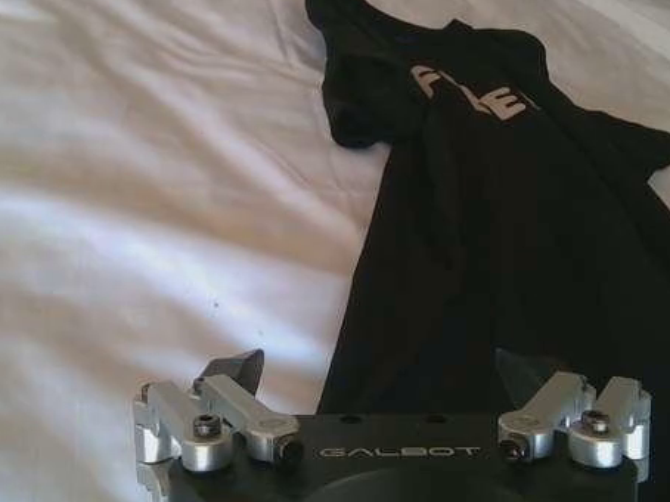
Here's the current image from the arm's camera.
### Of the spot at pixel (77, 114) and the spot at pixel (328, 24), is the latter farther from the camera?
Yep

### Does the spot at pixel (443, 392) sit beyond the 20 cm mark from the camera?
Yep

### When you look at this photo, can you tell me which of the two, the spot at pixel (18, 8) or the spot at pixel (396, 318), is positioned farther away from the camera that took it?
spot at pixel (18, 8)

### Find the distance between the spot at pixel (188, 234) and the camera. (Unit: centimeters) Number only.
33.5

### Is the spot at pixel (326, 158) in excess of 20 cm from the lens?
Yep

### how far is it the spot at pixel (326, 158) to the spot at pixel (443, 392)
(Unit: centimeters) Number only.
20.8

